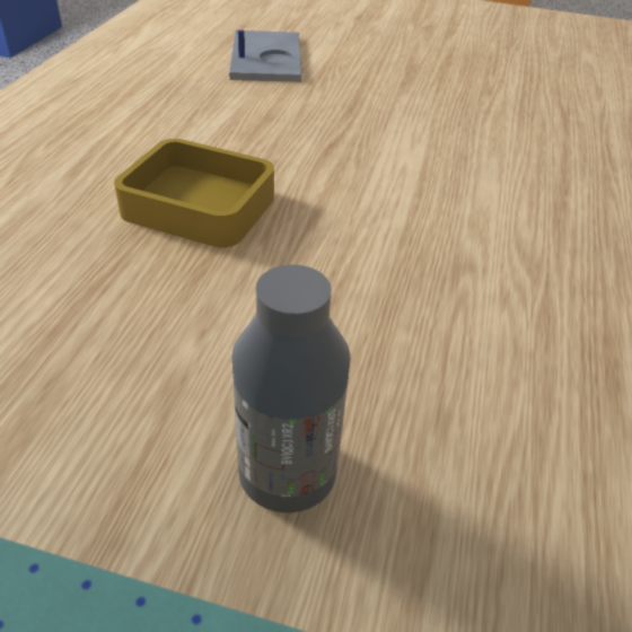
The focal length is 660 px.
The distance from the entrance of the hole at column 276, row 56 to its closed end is 0.5 cm.
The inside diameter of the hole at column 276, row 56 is 3.8 cm.
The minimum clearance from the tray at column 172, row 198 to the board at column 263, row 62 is 18.7 cm.
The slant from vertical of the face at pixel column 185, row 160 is 1°.
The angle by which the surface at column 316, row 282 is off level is 0°.
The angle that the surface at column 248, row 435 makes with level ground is 90°.
